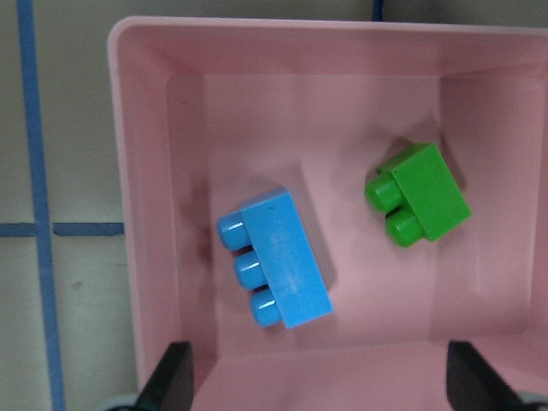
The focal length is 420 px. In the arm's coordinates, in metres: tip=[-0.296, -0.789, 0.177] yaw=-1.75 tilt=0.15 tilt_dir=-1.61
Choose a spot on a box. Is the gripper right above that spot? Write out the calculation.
Box: pixel (235, 109)
Going straight down, the gripper lands at: (282, 262)
Error right in the image: about -0.028 m
Error up in the image: about 0.109 m
Image right, in the arm's axes = (cos(yaw), sin(yaw)) = (cos(-1.75), sin(-1.75)) = (-0.178, -0.984)
Image up, in the arm's axes = (-sin(yaw), cos(yaw)) = (0.984, -0.178)
Move = error right * image right + error up * image up = -0.028 * (-0.178, -0.984) + 0.109 * (0.984, -0.178) = (0.112, 0.008) m
New position = tip + move = (-0.296, -0.789) + (0.112, 0.008) = (-0.184, -0.781) m
Length of the move = sqrt(0.112^2 + 0.008^2) = 0.112 m
Lined up (within 0.02 m)? 0.112 >= 0.02, so no
